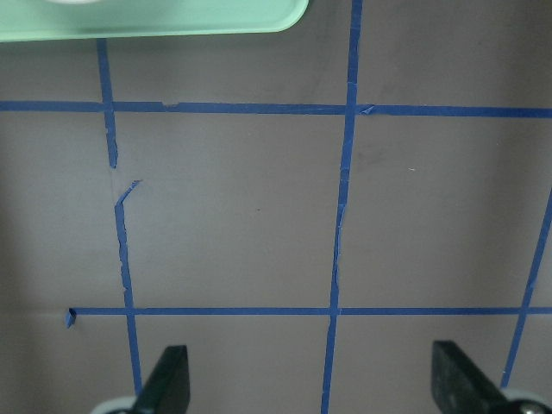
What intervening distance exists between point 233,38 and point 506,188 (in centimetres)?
32.9

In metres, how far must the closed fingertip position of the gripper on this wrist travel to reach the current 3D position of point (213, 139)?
0.29

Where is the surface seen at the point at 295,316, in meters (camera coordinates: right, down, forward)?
(0.022, 0.130, 0.482)

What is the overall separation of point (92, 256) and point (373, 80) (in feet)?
1.17

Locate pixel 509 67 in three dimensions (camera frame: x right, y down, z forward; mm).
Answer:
(231, -140, 396)

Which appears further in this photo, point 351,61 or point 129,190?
point 129,190

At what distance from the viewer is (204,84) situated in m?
0.39

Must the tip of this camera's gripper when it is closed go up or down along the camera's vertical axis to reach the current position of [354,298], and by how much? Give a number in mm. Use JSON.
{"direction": "down", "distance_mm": 50}

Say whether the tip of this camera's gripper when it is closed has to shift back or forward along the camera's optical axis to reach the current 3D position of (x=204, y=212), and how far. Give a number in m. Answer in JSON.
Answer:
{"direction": "forward", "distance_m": 0.275}

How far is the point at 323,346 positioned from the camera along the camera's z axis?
0.50 metres

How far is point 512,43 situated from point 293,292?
34.5 cm

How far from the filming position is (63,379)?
502mm

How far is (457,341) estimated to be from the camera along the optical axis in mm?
502

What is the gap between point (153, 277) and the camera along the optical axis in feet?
1.51

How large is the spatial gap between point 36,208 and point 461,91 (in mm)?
460

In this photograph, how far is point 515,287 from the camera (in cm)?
47.9

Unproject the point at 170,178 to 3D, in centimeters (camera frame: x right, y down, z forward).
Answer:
(-11.3, -3.2, 42.2)

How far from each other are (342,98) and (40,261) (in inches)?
14.77

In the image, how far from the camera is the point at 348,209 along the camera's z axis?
439 millimetres

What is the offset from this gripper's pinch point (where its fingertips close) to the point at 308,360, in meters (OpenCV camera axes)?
(0.027, 0.134, 0.344)

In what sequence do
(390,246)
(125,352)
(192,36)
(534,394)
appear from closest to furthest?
(192,36) → (390,246) → (125,352) → (534,394)

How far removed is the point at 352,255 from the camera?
0.46 metres

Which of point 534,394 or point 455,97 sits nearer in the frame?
point 455,97

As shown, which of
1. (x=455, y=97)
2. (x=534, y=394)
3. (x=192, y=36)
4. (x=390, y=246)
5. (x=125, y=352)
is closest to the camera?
(x=192, y=36)

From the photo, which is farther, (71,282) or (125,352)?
(125,352)

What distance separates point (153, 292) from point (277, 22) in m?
0.32

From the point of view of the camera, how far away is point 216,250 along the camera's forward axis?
1.479ft
